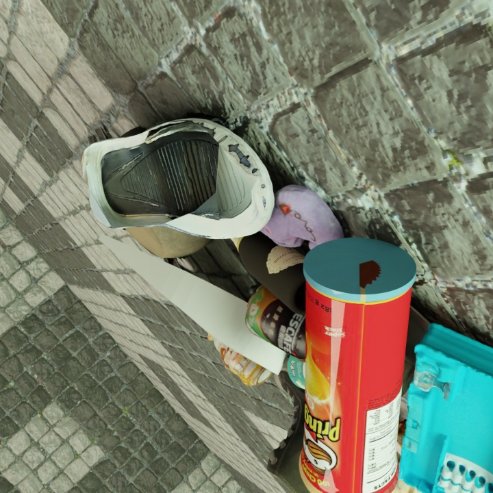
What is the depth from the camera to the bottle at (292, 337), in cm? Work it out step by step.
Edge pixels: (250, 297), (421, 338)
True size across the view ≈ 16.6 cm
Size in pixels = √((421 − 250)² + (338 − 297)²) = 176 px
Focal length ≈ 630 px
Distance = focal length × true size / size in pixels = 630 × 16.6 / 176 = 59.4 cm
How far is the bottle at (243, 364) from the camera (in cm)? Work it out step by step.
Edge pixels: (207, 337), (271, 375)
True size across the view ≈ 11.2 cm
Size in pixels = √((271 − 207)² + (375 − 337)²) = 74 px
Distance = focal length × true size / size in pixels = 630 × 11.2 / 74 = 95.4 cm
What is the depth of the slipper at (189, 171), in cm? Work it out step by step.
Edge pixels: (84, 178), (271, 179)
True size across the view ≈ 17.7 cm
Size in pixels = √((271 − 84)² + (179 − 178)²) = 187 px
Distance = focal length × true size / size in pixels = 630 × 17.7 / 187 = 59.6 cm
